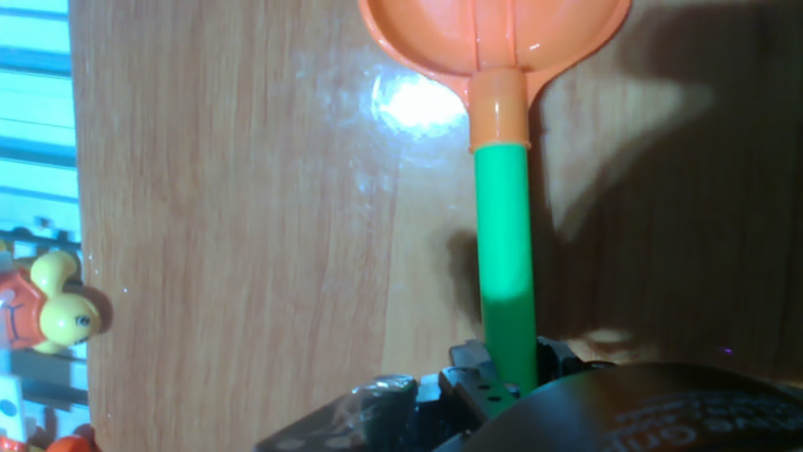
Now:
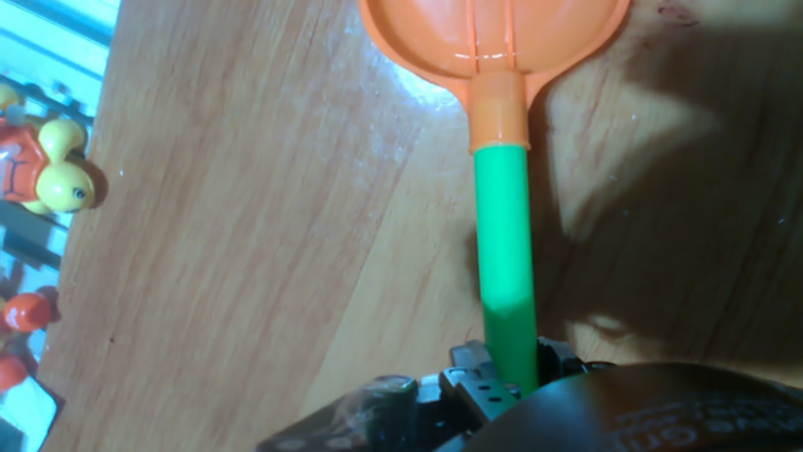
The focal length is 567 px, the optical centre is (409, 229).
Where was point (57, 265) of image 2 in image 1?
[85, 401]
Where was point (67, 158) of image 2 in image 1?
[64, 290]
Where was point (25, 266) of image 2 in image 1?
[56, 411]
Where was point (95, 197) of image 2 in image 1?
[102, 320]
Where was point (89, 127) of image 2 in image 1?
[79, 252]
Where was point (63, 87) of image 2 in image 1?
[45, 220]
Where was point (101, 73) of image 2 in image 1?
[76, 196]
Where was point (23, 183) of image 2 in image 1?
[26, 327]
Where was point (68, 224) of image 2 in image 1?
[85, 355]
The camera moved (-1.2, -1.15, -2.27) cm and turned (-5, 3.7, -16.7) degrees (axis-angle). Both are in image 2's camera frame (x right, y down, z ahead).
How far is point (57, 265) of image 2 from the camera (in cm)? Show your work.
Same point in image 1: (85, 401)
Lens distortion: small
Corrected for the turn = (85, 401) rotated by (5, -3.7, 16.7) degrees = (10, 248)
Shift in x = 10 - 57 = -47 px
Pixels from centre = 10 - 409 = -399 px
Depth = (focal length * move right - pixels from centre * move ahead) / shift = (567 * (-1.2) - (-399) * (-2.27)) / (-47) = (-680.4 - 905.73) / (-47) = -1586.13 / (-47) = 33.7 cm
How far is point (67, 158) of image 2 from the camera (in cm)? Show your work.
Same point in image 1: (64, 290)
Lens distortion: small
Corrected for the turn = (64, 290) rotated by (5, -3.7, 16.7) degrees = (15, 131)
Shift in x = 15 - 67 = -52 px
Pixels from centre = 15 - 409 = -394 px
Depth = (focal length * move right - pixels from centre * move ahead) / shift = (567 * (-1.2) - (-394) * (-2.27)) / (-52) = (-680.4 - 894.38) / (-52) = -1574.78 / (-52) = 30.3 cm
